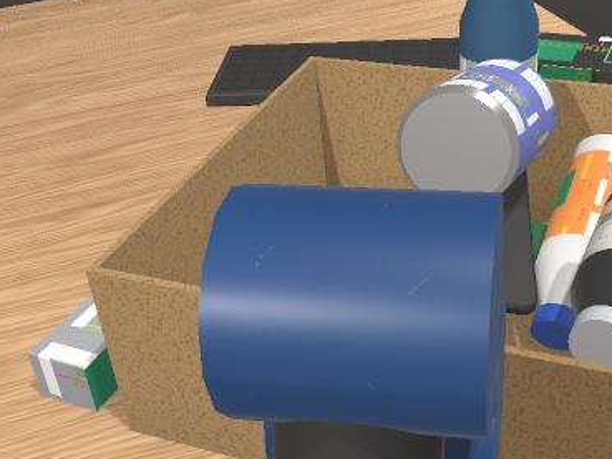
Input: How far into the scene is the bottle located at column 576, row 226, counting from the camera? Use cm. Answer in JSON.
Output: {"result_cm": 57.8}
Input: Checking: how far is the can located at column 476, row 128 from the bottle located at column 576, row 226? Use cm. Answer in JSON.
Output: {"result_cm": 9.6}
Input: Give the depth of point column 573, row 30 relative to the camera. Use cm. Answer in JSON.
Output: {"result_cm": 105.5}
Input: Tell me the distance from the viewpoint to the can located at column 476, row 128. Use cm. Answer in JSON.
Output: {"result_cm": 53.9}
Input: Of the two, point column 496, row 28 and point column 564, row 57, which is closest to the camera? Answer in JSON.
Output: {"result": "point column 496, row 28"}
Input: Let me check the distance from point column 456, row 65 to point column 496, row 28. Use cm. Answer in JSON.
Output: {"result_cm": 26.5}
